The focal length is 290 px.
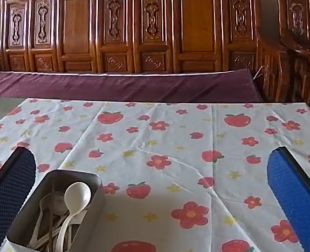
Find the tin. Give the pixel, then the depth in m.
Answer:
(55,221), 0.510 m

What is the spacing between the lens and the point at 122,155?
713 millimetres

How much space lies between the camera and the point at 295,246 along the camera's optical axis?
1.394 ft

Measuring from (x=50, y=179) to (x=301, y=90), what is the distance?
1.00 metres

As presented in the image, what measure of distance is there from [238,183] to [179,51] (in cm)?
106.5

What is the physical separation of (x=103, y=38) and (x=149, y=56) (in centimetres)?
29.5

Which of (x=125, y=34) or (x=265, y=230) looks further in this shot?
(x=125, y=34)

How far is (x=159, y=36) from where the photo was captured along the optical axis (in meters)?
1.51

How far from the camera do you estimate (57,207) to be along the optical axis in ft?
1.72

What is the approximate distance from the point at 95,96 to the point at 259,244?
1038 mm

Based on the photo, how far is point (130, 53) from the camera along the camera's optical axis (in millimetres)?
1568

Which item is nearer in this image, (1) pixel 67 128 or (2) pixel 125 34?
(1) pixel 67 128

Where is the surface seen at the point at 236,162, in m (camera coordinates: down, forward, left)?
(0.091, 0.655, -0.191)

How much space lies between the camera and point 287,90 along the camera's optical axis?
37.00 inches

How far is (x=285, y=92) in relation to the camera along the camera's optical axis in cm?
94.8

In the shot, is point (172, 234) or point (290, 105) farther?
point (290, 105)

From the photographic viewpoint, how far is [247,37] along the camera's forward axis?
4.665 ft

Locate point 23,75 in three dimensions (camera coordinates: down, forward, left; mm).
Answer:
(-291, 1641, 820)
